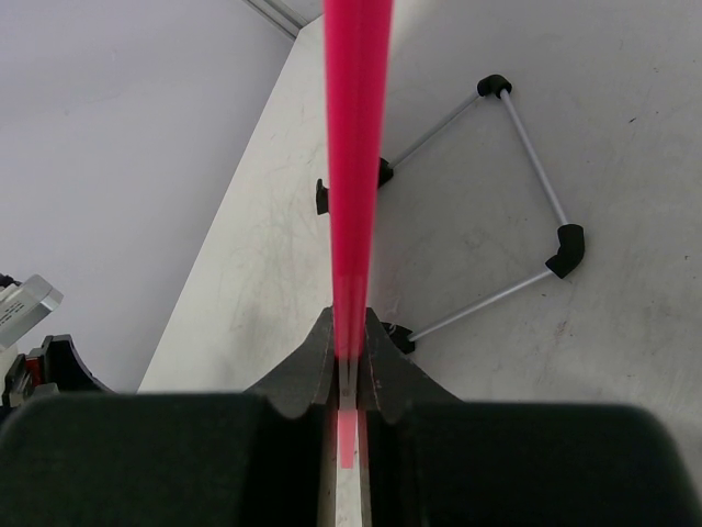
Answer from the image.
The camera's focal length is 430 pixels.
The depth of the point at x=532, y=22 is 28 centimeters.
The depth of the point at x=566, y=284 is 20 centimeters.
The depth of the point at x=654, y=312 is 17 centimeters.
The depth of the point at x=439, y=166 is 30 centimeters.
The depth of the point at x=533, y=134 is 24 centimeters.
